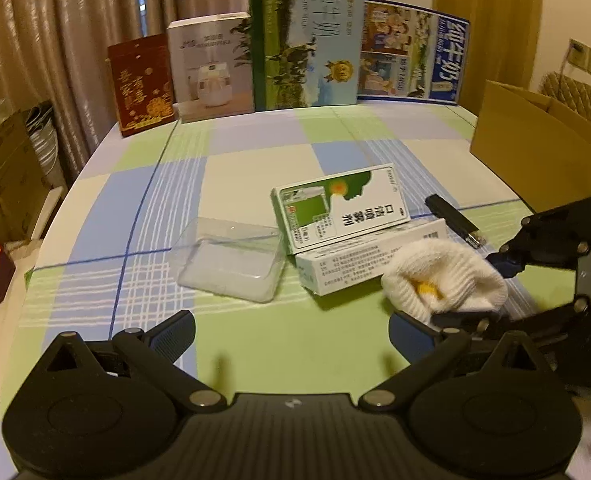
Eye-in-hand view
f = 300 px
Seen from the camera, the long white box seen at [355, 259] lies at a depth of 20.8 centimeters.
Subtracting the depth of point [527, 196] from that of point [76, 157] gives 85.7 centimeters.
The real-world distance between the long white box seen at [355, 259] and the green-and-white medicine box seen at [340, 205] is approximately 5.7 centimeters.
